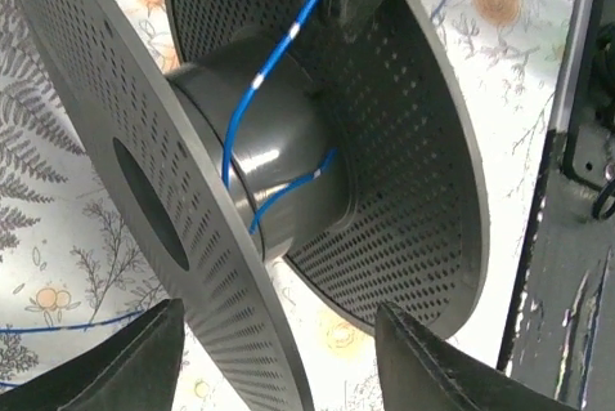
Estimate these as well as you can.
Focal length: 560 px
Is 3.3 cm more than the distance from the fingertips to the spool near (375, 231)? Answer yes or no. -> no
